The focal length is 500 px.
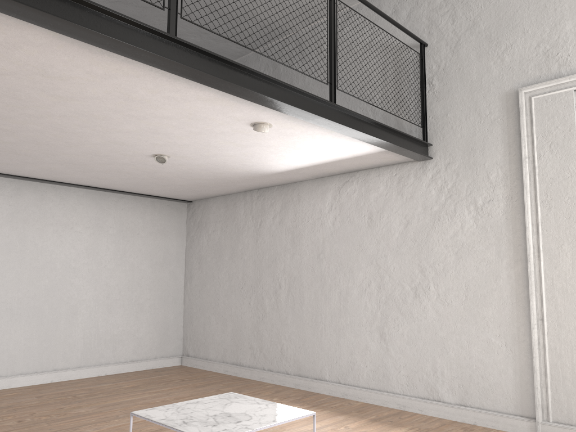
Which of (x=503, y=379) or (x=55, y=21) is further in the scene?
(x=503, y=379)

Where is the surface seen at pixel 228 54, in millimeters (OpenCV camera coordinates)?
(-842, -2355, 7075)

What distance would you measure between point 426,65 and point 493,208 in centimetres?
165

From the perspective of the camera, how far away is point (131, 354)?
6898 millimetres

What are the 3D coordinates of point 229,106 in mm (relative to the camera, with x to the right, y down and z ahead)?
(-415, -804, 3525)

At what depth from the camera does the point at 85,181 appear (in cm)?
619

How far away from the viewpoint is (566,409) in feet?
12.9

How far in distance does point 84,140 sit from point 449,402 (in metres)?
4.05

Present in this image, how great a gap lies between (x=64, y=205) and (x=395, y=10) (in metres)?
4.64

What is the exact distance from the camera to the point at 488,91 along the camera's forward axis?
4.60 m

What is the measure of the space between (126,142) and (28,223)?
2487mm

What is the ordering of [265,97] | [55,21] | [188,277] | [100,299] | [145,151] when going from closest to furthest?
[55,21] < [265,97] < [145,151] < [100,299] < [188,277]

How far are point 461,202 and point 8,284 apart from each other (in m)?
5.13

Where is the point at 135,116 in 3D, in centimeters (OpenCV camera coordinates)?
(-115, -78, 375)

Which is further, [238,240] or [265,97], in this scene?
[238,240]

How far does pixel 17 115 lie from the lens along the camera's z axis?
3.74 metres

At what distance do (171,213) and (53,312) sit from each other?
218cm

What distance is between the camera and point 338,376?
17.9 ft

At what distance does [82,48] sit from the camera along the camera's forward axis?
2.65 metres

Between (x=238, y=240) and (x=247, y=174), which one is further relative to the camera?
(x=238, y=240)

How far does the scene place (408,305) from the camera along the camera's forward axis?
496cm

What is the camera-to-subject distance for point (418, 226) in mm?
4970

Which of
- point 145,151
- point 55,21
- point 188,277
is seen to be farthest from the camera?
point 188,277
